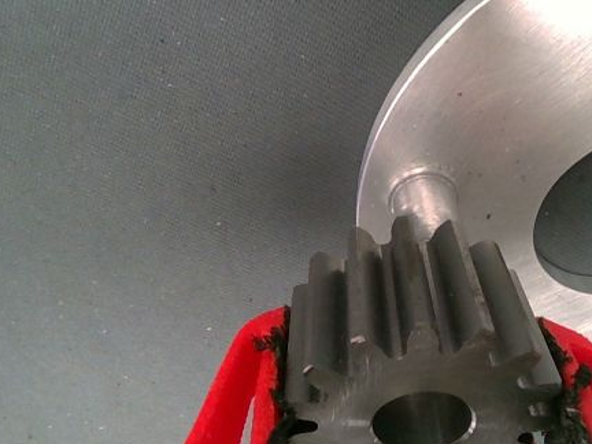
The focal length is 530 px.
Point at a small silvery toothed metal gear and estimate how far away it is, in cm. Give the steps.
Pixel: (424, 376)
Opposite edges: (289, 347), (554, 365)
Apparent size = sqrt((554 - 289)^2 + (365 - 347)^2) = 266 px
Actual size ≈ 3.9 cm
Depth = focal length * actual size / apparent size = 530 * 3.9 / 266 = 7.8 cm
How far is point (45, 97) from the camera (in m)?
0.113
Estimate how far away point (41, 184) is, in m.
0.126
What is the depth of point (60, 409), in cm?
17.5
